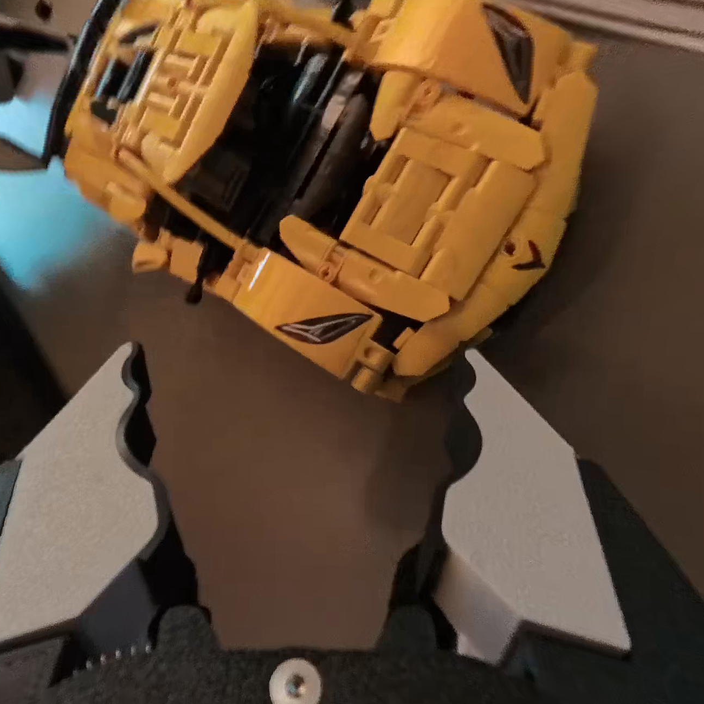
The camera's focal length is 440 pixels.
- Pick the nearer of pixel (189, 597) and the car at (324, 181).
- The car at (324, 181)
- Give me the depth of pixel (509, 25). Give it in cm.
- About 14.2 centimeters
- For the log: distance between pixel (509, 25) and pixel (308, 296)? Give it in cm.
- About 9.7 centimeters
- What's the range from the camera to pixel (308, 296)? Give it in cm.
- About 14.5 centimeters
